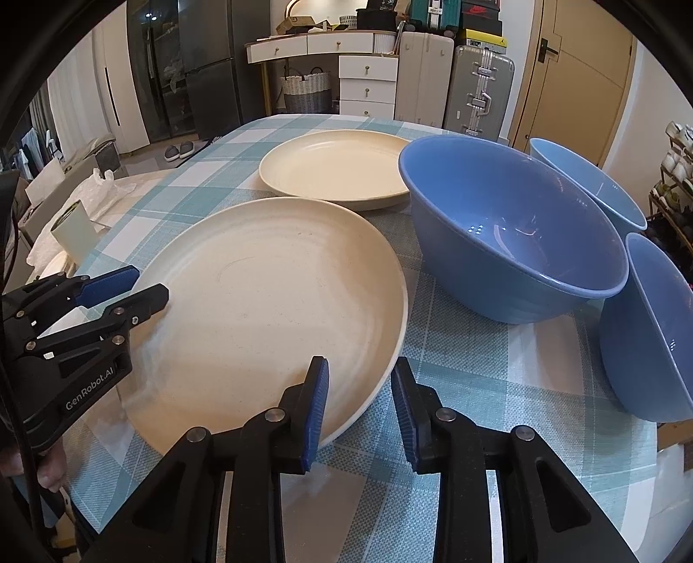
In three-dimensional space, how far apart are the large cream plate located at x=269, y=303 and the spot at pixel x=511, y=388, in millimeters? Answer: About 181 millimeters.
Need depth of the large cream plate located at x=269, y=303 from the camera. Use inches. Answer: About 7.1 inches.
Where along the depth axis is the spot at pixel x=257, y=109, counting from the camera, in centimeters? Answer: About 168.4 centimeters.
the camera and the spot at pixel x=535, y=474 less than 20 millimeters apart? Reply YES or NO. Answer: NO.
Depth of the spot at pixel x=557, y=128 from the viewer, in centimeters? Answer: About 145.2 centimeters.
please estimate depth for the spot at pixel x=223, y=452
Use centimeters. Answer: About 6.3 centimeters.
